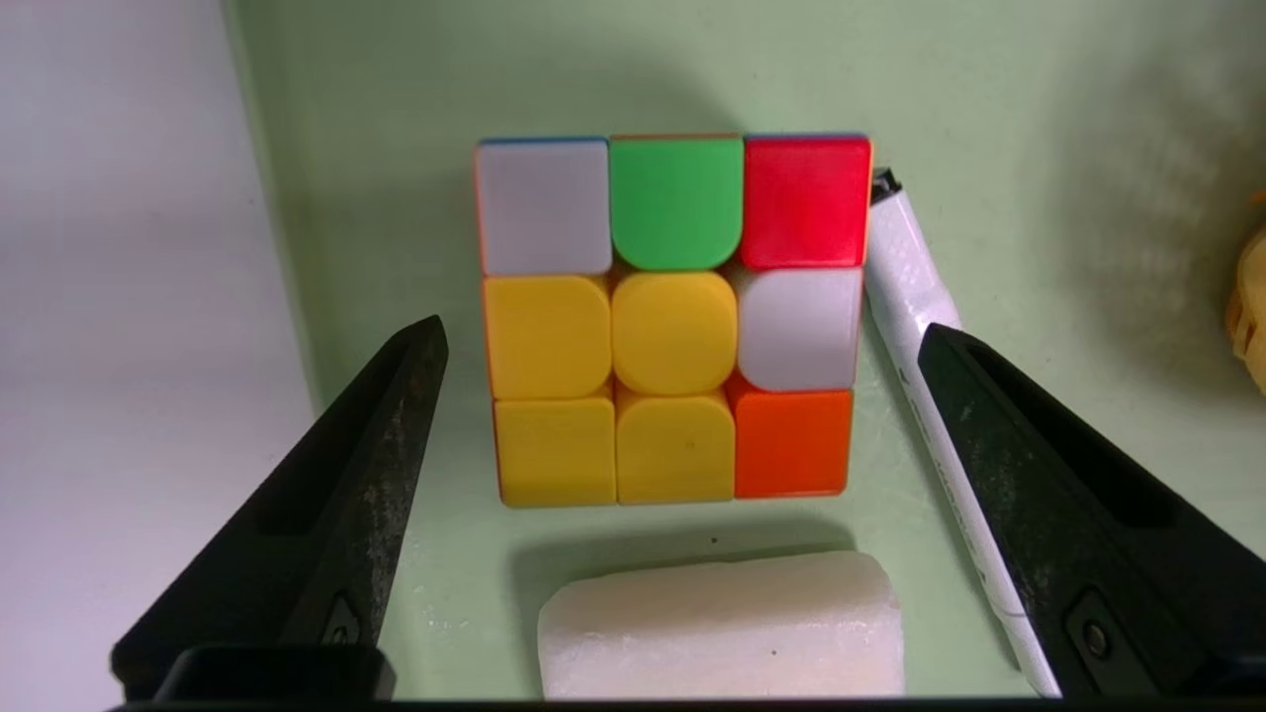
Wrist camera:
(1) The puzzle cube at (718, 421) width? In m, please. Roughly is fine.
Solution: 0.05 metres
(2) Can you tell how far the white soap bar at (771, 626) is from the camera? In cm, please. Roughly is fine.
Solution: 14 centimetres
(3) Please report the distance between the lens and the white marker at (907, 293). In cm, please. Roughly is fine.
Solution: 14 centimetres
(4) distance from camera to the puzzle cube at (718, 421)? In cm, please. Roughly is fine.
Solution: 10 centimetres
